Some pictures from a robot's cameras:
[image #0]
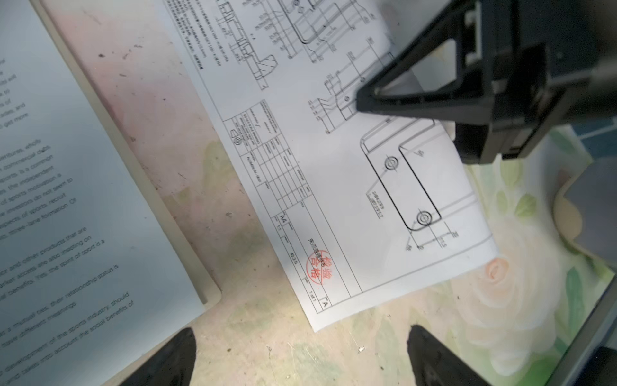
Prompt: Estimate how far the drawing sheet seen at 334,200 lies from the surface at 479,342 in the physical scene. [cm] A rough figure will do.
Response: 19 cm.

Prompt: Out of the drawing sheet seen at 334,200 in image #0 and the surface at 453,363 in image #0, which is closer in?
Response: The surface at 453,363 in image #0.

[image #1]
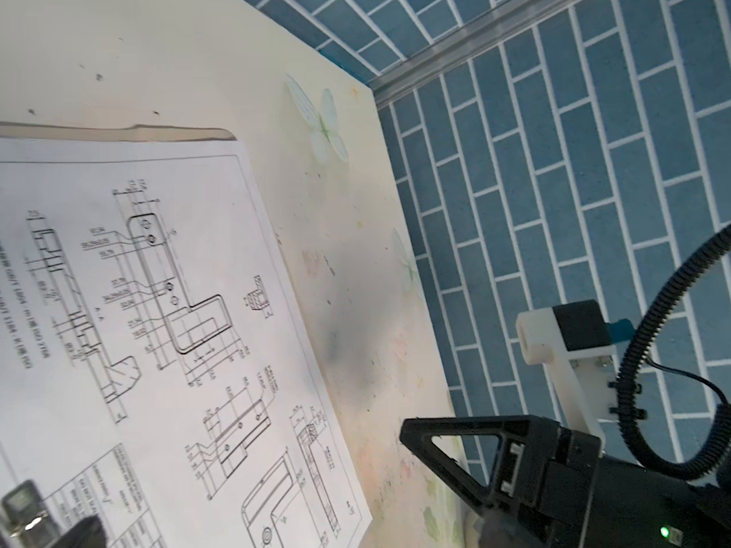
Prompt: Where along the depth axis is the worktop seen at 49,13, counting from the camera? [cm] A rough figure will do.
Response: 17 cm.

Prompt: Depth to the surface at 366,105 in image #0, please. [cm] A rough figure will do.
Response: 15 cm.

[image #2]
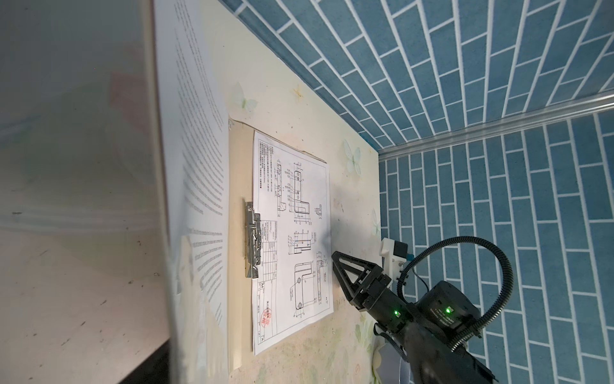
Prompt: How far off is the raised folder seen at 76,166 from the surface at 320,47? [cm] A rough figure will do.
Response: 41 cm.

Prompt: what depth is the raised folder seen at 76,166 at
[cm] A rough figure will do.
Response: 17 cm.

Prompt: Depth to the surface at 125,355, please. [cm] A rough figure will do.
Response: 19 cm.

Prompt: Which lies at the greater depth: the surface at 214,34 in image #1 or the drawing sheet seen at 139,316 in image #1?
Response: The surface at 214,34 in image #1.

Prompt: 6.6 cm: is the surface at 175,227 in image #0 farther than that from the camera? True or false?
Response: True.

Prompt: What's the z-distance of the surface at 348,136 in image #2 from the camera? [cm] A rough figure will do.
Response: 60 cm.

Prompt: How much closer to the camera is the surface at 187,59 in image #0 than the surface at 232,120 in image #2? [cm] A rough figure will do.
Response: 13 cm.

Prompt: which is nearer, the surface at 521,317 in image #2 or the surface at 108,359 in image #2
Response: The surface at 108,359 in image #2.

